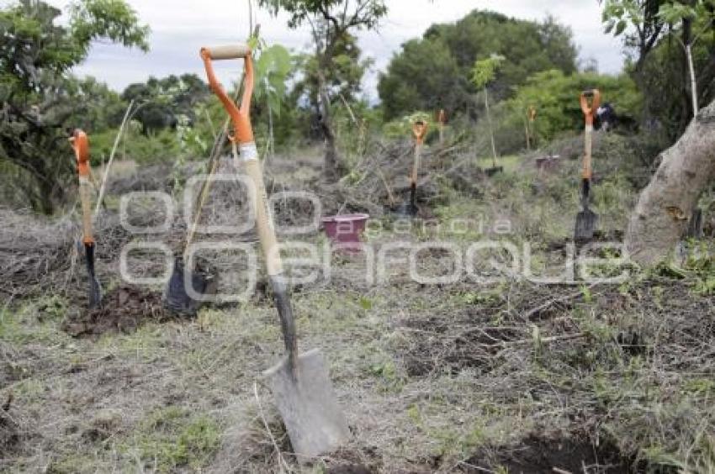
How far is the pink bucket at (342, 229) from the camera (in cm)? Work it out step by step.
Edge pixels: (321, 224), (365, 224)
Real size ≈ 34.8 cm
Size in pixels = 365 − 321 = 44 px
Focal length ≈ 640 px
Depth = focal length × real size / size in pixels = 640 × 34.8 / 44 = 506.2 cm
